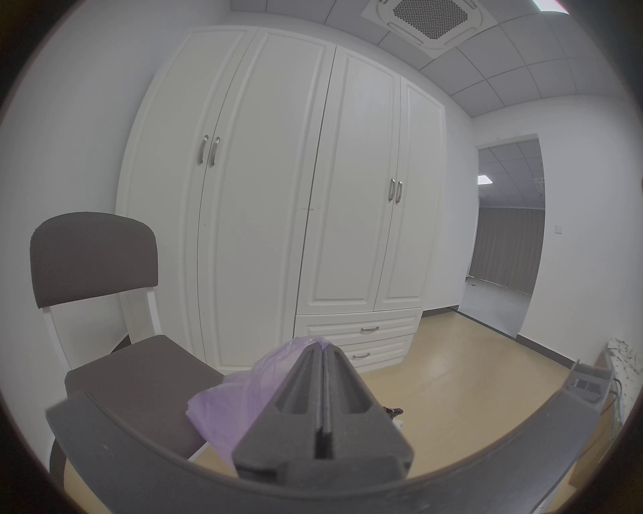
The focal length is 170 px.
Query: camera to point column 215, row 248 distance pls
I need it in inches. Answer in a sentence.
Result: Along the camera's viewing axis, point column 215, row 248 is 22.5 in out.
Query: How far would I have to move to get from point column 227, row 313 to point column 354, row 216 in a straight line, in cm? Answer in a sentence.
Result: A straight line from point column 227, row 313 to point column 354, row 216 would be 66.0 cm long.
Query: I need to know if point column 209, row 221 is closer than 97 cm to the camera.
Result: Yep
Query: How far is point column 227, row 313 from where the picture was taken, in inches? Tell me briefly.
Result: Point column 227, row 313 sits 24.8 in from the camera.
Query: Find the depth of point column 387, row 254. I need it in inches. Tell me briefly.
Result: Point column 387, row 254 is at a depth of 31.9 in.
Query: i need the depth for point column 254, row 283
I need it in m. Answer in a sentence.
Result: The range from the camera to point column 254, row 283 is 0.641 m.
